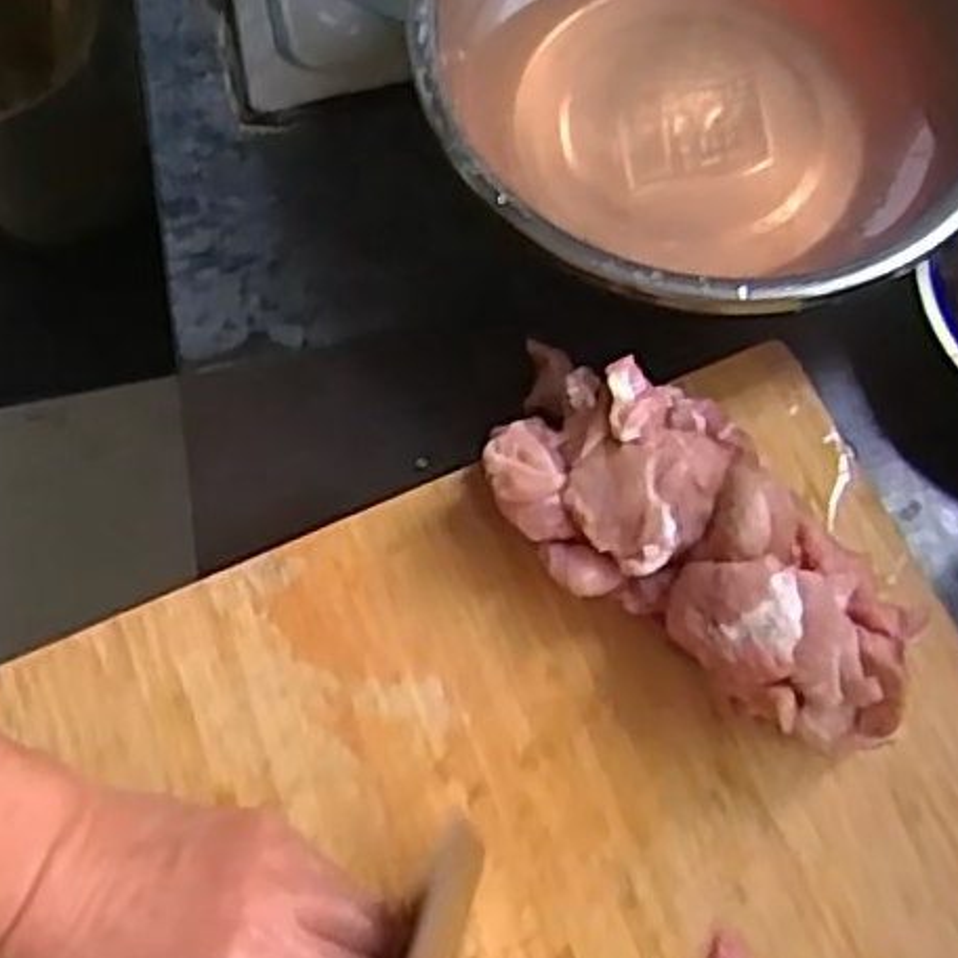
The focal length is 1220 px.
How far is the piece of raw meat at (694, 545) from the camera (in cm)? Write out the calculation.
Opposite edges: (491, 433), (903, 712)
Real span ≈ 18.6 cm
Apparent span = √((903 - 491)² + (712 - 433)²) = 498 px
Distance = focal length · real span / apparent span = 1220 · 18.6 / 498 = 45.6 cm
